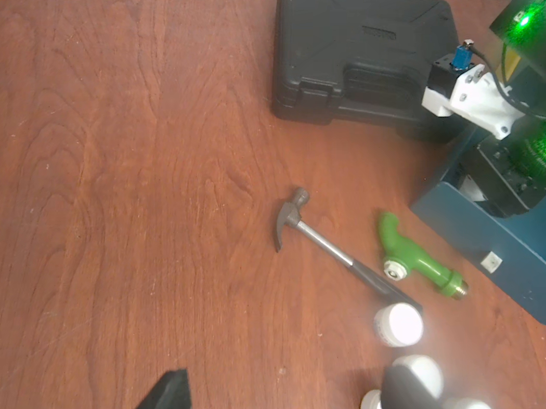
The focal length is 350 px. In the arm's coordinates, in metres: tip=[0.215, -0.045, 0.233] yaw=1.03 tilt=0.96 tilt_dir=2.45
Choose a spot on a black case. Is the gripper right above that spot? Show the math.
Black case: at (364, 36)
Where the gripper would land: (232, 374)
Error right in the picture: about 0.125 m
Error up in the picture: about 0.325 m
Picture right, in the arm's axes = (cos(yaw), sin(yaw)) = (cos(1.03), sin(1.03)) = (0.515, 0.857)
Picture up, in the arm's axes = (-sin(yaw), cos(yaw)) = (-0.857, 0.515)
Move = error right * picture right + error up * picture up = 0.125 * (0.515, 0.857) + 0.325 * (-0.857, 0.515) = (-0.214, 0.275) m
Goal = tip + move = (0.215, -0.045) + (-0.214, 0.275) = (0.001, 0.230) m
Length of the move = sqrt((-0.214)^2 + 0.275^2) = 0.348 m
Lined up (within 0.02 m)? 0.348 >= 0.02, so no
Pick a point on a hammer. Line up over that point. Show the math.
Hammer: at (287, 218)
Where the gripper would land: (232, 374)
Error right in the picture: about 0.046 m
Error up in the picture: about 0.130 m
Picture right, in the arm's axes = (cos(yaw), sin(yaw)) = (cos(1.03), sin(1.03)) = (0.515, 0.857)
Picture up, in the arm's axes = (-sin(yaw), cos(yaw)) = (-0.857, 0.515)
Move = error right * picture right + error up * picture up = 0.046 * (0.515, 0.857) + 0.130 * (-0.857, 0.515) = (-0.088, 0.106) m
Goal = tip + move = (0.215, -0.045) + (-0.088, 0.106) = (0.127, 0.061) m
Length of the move = sqrt((-0.088)^2 + 0.106^2) = 0.138 m
Lined up before moving (within 0.02 m)? 0.138 >= 0.02, so no
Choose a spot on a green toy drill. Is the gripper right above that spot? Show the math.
Green toy drill: at (405, 254)
Where the gripper would land: (232, 374)
Error right in the picture: about 0.167 m
Error up in the picture: about 0.100 m
Picture right, in the arm's axes = (cos(yaw), sin(yaw)) = (cos(1.03), sin(1.03)) = (0.515, 0.857)
Picture up, in the arm's axes = (-sin(yaw), cos(yaw)) = (-0.857, 0.515)
Move = error right * picture right + error up * picture up = 0.167 * (0.515, 0.857) + 0.100 * (-0.857, 0.515) = (0.000, 0.195) m
Goal = tip + move = (0.215, -0.045) + (0.000, 0.195) = (0.215, 0.150) m
Length of the move = sqrt(0.000^2 + 0.195^2) = 0.195 m
Lined up (within 0.02 m)? 0.195 >= 0.02, so no
